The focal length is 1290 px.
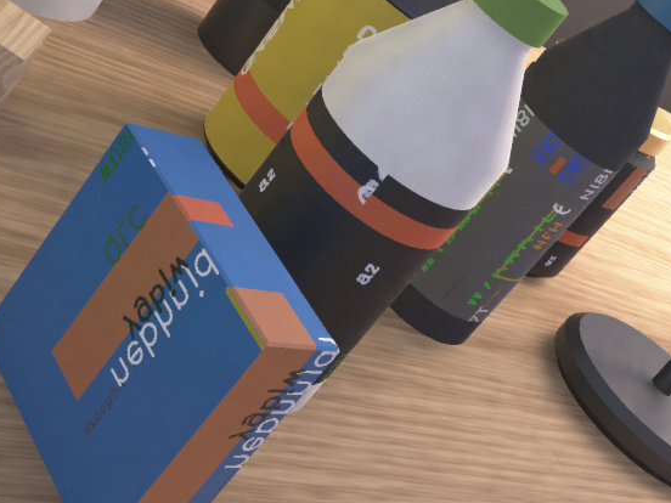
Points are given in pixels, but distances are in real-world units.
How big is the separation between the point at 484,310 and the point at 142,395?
25.7 cm

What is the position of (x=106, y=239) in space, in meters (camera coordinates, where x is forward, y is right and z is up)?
(0.346, -0.060, 0.003)

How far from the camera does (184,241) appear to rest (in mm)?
326

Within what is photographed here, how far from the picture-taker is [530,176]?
52.3 centimetres

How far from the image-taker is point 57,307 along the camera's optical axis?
0.356 m

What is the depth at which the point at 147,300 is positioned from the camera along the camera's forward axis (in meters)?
0.333

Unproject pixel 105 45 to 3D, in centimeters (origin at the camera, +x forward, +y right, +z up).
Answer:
(58.2, -10.2, 9.2)

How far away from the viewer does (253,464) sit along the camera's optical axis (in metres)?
0.411

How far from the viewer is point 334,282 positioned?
0.408 metres

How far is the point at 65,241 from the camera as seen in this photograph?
1.173ft

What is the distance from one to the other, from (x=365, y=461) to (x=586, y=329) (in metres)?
0.216

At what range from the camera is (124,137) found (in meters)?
0.346

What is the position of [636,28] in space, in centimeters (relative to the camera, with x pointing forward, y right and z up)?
(50.9, 12.0, 8.9)

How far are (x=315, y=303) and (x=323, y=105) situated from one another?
0.206 ft

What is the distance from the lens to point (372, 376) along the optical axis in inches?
19.81
